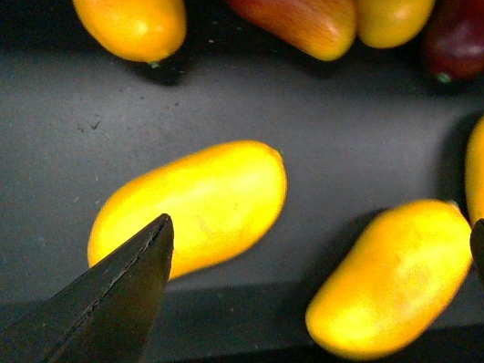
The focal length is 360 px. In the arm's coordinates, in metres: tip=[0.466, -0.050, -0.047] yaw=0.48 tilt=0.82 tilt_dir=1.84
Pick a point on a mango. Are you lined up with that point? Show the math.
Mango: at (392, 277)
Going straight down, the gripper lands at: (262, 239)
Offset right in the picture: about 0.073 m
Offset up in the picture: about -0.020 m
Picture right, in the arm's axes = (cos(yaw), sin(yaw)) = (cos(0.48), sin(0.48)) = (0.887, 0.462)
Picture up, in the arm's axes = (-sin(yaw), cos(yaw)) = (-0.462, 0.887)
Move = offset right * picture right + offset up * picture up = 0.073 * (0.887, 0.462) + (-0.020) * (-0.462, 0.887) = (0.074, 0.016) m
Goal = tip + move = (0.466, -0.050) + (0.074, 0.016) = (0.540, -0.034) m
Distance to move = sqrt(0.074^2 + 0.016^2) = 0.076 m
Lined up (within 0.02 m)? 0.076 >= 0.02, so no
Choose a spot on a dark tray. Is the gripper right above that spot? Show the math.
Dark tray: at (274, 108)
Going straight down, the gripper lands at: (262, 239)
Offset right in the picture: about 0.010 m
Offset up in the picture: about 0.091 m
Picture right, in the arm's axes = (cos(yaw), sin(yaw)) = (cos(0.48), sin(0.48)) = (0.887, 0.462)
Picture up, in the arm's axes = (-sin(yaw), cos(yaw)) = (-0.462, 0.887)
Move = offset right * picture right + offset up * picture up = 0.010 * (0.887, 0.462) + 0.091 * (-0.462, 0.887) = (-0.033, 0.085) m
Goal = tip + move = (0.466, -0.050) + (-0.033, 0.085) = (0.433, 0.035) m
Distance to move = sqrt((-0.033)^2 + 0.085^2) = 0.091 m
Lined up (within 0.02 m)? 0.091 >= 0.02, so no
